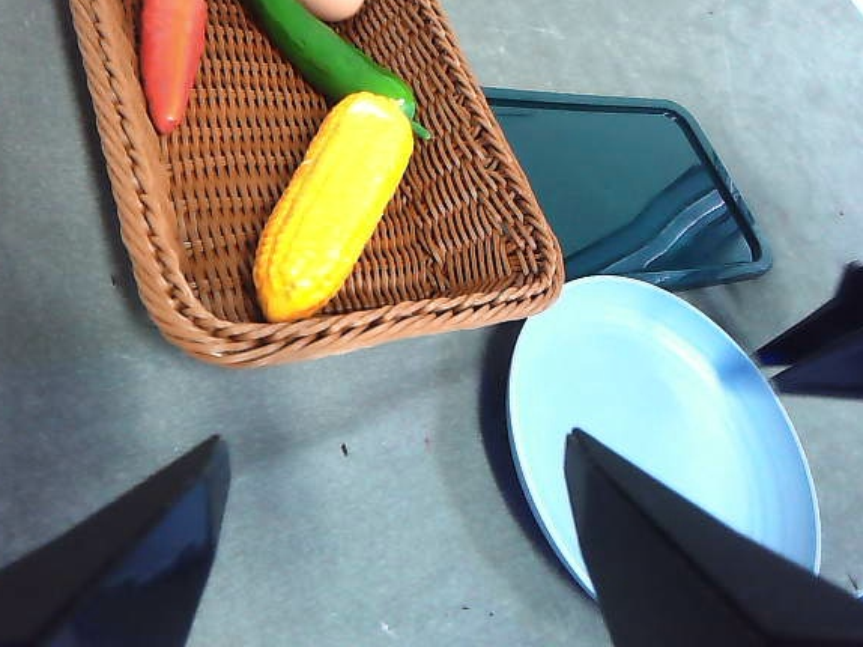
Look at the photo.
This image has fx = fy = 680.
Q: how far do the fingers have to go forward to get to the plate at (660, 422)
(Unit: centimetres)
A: 24.2 centimetres
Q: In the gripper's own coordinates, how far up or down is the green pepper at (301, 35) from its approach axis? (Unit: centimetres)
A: Up by 6.9 centimetres
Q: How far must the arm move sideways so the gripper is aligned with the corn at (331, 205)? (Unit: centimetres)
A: Left by 3.1 centimetres
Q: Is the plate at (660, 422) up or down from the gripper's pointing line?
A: Down
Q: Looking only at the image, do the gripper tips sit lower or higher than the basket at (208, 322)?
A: Lower
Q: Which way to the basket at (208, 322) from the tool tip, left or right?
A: Left
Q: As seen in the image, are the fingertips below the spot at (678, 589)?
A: No
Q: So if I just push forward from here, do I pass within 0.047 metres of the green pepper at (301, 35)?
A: No
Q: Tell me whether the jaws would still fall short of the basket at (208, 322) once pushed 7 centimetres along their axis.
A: Yes
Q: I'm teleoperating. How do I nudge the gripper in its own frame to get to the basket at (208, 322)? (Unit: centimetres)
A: Left by 6.7 centimetres, down by 2.4 centimetres, forward by 11.3 centimetres
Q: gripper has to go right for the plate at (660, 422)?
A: Yes
